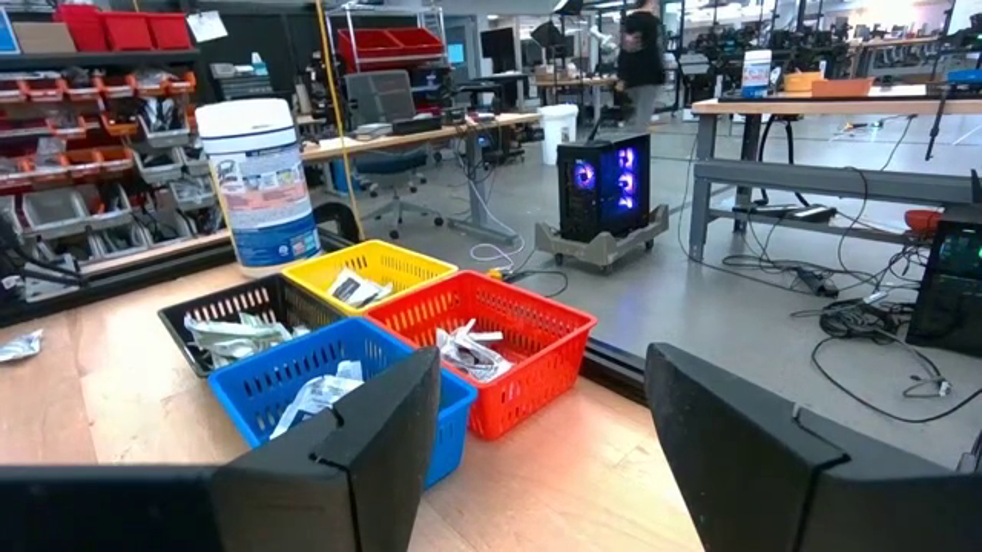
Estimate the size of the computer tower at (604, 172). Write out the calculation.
Real size ≈ 50.7 cm
Opposite edges: (603, 138), (607, 230)
Size in the image = √((607 - 603)² + (230 - 138)²) = 92 px
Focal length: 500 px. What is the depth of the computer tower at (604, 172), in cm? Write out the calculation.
Distance from the camera = focal length · real size / size in the image = 500 · 50.7 / 92 = 275.5 cm
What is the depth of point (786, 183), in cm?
220.6
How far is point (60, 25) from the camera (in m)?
1.887
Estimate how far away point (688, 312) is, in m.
2.287
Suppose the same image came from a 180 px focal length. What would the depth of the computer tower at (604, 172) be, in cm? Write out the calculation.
Distance from the camera = focal length · real size / size in the image = 180 · 50.7 / 92 = 99.2 cm
